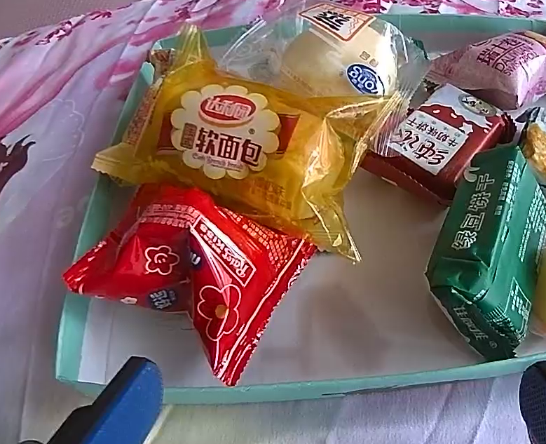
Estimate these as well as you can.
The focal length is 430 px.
* **depth reading for point 225,338:** 14 cm.
* **depth reading for point 266,318:** 16 cm.
* **depth reading for point 429,234:** 19 cm.
